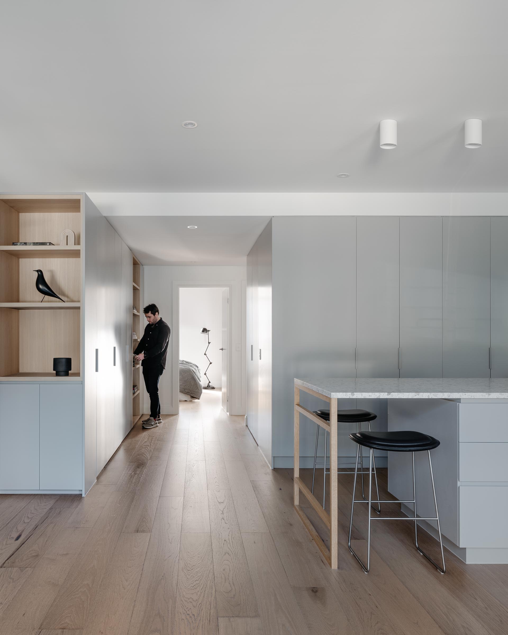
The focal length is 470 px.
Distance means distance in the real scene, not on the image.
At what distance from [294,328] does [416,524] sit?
6.61 ft

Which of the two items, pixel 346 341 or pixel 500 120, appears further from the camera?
pixel 346 341

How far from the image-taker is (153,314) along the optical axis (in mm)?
6367

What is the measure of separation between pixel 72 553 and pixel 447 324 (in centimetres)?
353

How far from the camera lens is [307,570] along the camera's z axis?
7.76 feet

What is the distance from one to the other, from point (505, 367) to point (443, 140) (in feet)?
7.66

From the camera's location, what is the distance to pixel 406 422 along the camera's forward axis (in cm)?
301

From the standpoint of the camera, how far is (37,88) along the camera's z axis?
2.48 metres

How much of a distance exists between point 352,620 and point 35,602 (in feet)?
4.52

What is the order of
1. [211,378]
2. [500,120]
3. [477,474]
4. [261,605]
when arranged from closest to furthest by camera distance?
[261,605]
[477,474]
[500,120]
[211,378]

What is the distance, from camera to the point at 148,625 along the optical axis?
74.9 inches

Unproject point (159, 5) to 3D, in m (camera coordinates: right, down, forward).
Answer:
(-0.37, -1.21, 1.84)

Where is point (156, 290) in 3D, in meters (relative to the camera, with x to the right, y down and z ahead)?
(-1.47, -0.41, 7.14)

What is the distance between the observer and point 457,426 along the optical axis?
2.45 metres

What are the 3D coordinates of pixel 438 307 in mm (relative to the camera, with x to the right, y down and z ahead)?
(1708, -89, 4379)

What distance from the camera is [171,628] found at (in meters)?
1.88

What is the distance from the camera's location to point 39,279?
3713 mm

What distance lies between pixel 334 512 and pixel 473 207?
11.0 feet

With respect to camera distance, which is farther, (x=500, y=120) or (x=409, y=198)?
(x=409, y=198)

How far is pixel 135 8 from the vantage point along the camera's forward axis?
6.09 ft

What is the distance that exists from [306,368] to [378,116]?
2225 mm

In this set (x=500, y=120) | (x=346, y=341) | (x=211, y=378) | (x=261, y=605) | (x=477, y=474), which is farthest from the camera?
(x=211, y=378)

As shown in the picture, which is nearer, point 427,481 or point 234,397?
point 427,481
